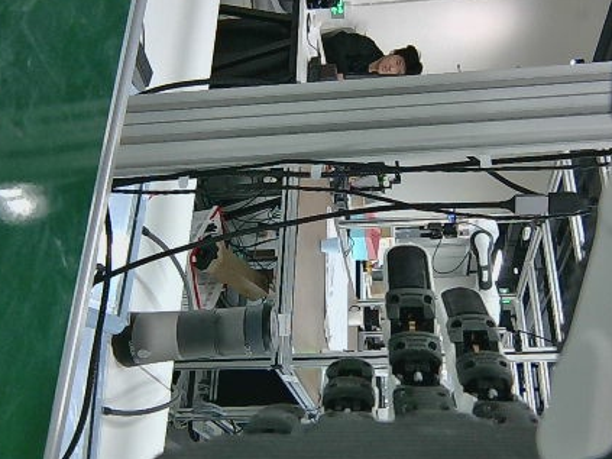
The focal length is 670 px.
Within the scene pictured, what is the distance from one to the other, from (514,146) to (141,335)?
66.6 cm

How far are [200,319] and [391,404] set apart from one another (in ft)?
2.566

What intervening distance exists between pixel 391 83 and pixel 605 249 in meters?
0.451

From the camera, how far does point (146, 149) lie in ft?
1.748

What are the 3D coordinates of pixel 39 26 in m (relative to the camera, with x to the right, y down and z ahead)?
(-0.114, -0.087, 0.296)

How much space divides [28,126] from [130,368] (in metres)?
0.808

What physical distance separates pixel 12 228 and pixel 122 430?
0.794 m

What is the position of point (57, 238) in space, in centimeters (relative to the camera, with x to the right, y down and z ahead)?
(-10.9, 0.4, 30.2)

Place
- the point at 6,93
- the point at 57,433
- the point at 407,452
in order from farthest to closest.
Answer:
the point at 57,433 > the point at 6,93 > the point at 407,452

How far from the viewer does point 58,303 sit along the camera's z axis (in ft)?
0.984

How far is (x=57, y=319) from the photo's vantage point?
0.977 feet

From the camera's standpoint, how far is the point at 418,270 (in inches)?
9.41

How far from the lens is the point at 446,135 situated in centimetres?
49.1

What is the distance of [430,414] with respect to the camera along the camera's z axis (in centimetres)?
10.4

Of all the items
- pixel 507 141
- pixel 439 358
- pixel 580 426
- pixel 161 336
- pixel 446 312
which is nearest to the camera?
pixel 580 426

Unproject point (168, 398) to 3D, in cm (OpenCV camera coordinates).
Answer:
(-23.7, 29.3, 117.6)

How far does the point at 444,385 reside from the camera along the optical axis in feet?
0.709

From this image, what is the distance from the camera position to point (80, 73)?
1.089 ft

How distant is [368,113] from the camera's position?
0.504 m

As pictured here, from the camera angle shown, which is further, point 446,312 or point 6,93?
point 6,93

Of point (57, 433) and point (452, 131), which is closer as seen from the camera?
point (57, 433)

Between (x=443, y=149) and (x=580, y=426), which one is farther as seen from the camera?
(x=443, y=149)

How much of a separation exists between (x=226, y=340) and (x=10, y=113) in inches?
28.85
